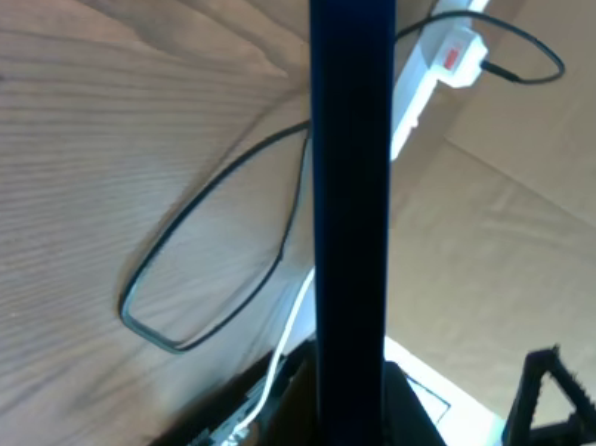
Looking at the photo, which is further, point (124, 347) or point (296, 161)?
point (296, 161)

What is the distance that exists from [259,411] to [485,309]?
484 mm

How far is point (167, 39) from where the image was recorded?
0.198 meters

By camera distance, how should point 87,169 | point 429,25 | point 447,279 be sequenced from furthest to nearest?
point 447,279
point 429,25
point 87,169

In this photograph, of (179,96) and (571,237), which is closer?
(179,96)

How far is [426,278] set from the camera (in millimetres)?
939

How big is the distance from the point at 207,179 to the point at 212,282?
11.9 cm

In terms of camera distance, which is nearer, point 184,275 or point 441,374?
point 184,275

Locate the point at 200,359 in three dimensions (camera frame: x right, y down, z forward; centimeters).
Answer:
(-8.9, 12.7, 46.1)

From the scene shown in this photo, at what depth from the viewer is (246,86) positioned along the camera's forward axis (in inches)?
10.32

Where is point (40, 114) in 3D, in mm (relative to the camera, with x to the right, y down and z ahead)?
(-87, -37, 173)

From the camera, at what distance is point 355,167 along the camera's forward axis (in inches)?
2.35

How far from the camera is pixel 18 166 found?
178mm

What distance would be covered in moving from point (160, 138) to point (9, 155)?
69mm

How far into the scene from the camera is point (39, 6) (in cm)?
15.1

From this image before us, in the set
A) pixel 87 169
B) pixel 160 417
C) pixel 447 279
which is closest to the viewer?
pixel 87 169

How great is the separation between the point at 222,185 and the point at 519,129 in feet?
2.236

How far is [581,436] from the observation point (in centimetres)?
28.0

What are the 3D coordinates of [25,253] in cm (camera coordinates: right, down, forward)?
(-10.8, 1.2, 20.6)

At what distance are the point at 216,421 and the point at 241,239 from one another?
0.282 meters

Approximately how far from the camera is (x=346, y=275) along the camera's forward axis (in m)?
0.064

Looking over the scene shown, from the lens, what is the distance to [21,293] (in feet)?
0.714

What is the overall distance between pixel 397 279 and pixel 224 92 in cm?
78.6
